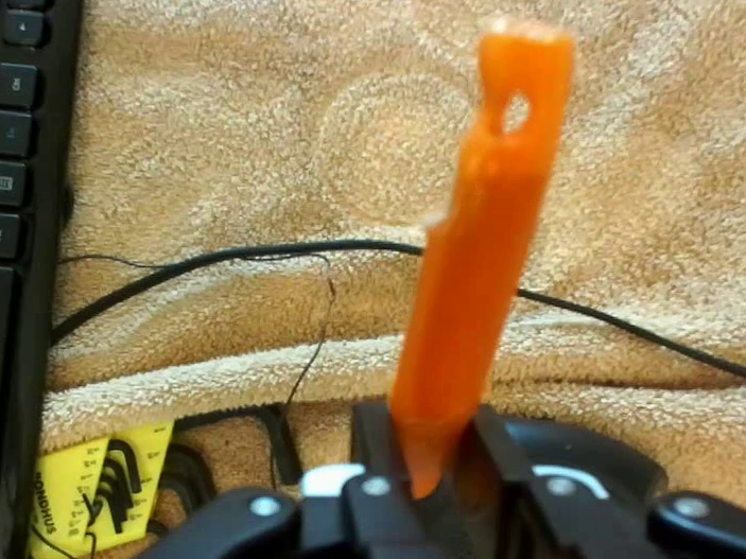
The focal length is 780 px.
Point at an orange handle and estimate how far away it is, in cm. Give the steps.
Pixel: (482, 234)
Edges: (426, 246), (520, 272)
Size in pixels = sqrt((520 - 426)^2 + (272 - 246)^2) = 98 px
Real size: about 1.6 cm
Distance from the camera = focal length * real size / size in pixels = 780 * 1.6 / 98 = 12.7 cm
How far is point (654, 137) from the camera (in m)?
0.373
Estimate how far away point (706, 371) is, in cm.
34.8
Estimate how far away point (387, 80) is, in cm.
37.6
